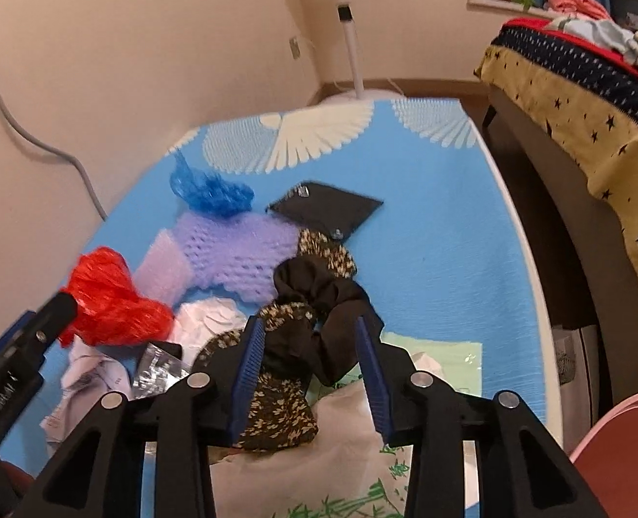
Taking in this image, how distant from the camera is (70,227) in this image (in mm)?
275

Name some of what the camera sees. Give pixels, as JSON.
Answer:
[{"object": "starred cover", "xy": [610, 128]}]

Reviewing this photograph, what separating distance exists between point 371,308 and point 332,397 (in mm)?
53

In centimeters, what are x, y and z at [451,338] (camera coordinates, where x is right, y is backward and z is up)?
(8.0, -16.3, -4.8)

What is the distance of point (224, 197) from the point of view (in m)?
0.243

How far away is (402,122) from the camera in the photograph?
338 mm

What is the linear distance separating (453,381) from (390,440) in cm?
10.1

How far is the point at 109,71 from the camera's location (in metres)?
0.283

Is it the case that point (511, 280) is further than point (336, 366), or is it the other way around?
point (511, 280)

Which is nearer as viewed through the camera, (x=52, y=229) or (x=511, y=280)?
(x=511, y=280)

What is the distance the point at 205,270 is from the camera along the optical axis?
21.9cm

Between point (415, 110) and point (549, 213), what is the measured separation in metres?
0.578

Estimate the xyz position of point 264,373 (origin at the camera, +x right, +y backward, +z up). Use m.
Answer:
(-0.026, -0.137, -0.056)

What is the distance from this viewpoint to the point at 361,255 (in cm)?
22.2

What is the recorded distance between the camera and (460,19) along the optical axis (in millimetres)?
886

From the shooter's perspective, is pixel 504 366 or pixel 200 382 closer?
pixel 200 382

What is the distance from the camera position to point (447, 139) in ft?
0.963

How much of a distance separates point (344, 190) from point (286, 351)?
0.175 metres
